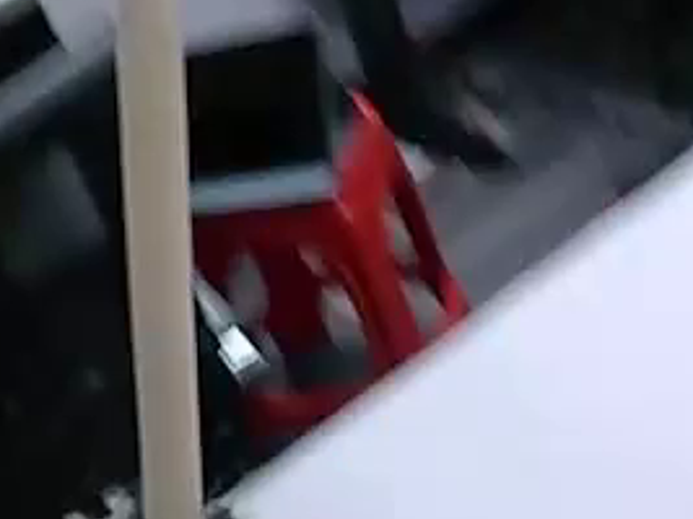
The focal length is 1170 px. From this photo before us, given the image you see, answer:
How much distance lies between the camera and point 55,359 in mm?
770

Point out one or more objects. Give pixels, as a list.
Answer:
- single pale wooden chopstick (146,131)

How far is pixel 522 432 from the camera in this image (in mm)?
547

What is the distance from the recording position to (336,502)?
21.67 inches

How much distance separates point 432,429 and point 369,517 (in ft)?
0.186

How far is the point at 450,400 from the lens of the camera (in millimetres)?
579

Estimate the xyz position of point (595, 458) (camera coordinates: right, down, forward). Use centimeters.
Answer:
(10.8, 8.7, 51.9)

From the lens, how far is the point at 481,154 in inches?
93.92

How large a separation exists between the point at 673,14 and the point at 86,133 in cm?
200.2

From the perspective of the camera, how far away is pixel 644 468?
50.5 centimetres

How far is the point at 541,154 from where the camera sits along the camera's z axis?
2321mm

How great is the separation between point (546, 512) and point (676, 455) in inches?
2.31

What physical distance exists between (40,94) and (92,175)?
0.239ft

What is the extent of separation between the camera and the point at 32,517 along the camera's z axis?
80.9 centimetres

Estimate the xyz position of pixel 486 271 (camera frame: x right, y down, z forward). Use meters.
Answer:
(0.244, 0.021, 2.085)
